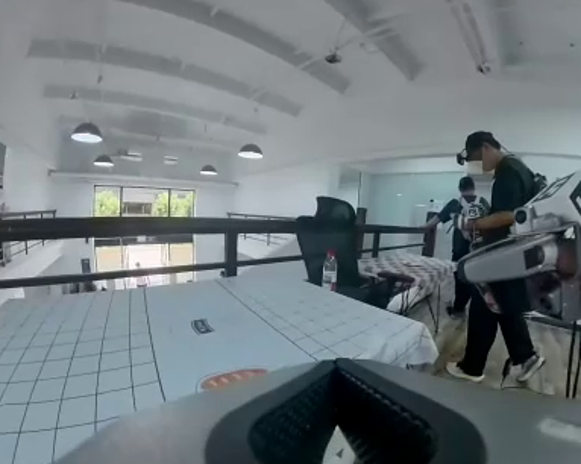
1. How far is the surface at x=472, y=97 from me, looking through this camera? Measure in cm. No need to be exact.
roughly 245 cm
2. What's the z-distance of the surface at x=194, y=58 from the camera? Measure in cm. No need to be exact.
roughly 336 cm
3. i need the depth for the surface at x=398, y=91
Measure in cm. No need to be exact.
roughly 334 cm
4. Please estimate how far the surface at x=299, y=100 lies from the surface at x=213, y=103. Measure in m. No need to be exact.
roughly 1.82 m
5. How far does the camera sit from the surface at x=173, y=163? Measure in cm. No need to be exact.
roughly 568 cm
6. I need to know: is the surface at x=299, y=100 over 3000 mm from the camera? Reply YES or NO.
YES
